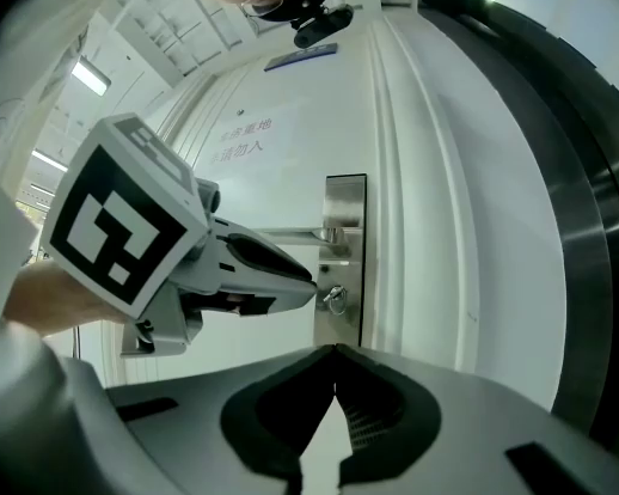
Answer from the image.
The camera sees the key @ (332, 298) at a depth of 0.239m.
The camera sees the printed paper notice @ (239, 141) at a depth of 0.444m.
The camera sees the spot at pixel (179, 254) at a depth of 0.072m.
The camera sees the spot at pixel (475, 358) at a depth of 0.120m.
